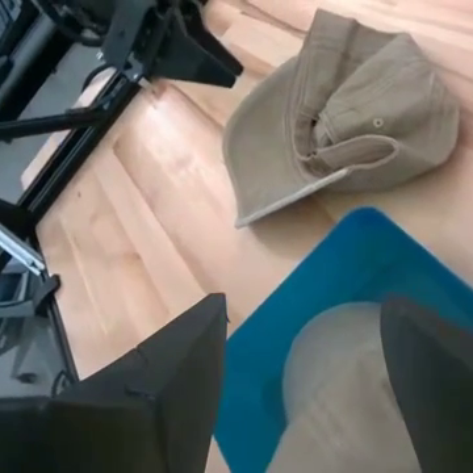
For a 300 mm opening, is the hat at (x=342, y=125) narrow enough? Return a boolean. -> true
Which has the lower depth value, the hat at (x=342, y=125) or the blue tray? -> the blue tray
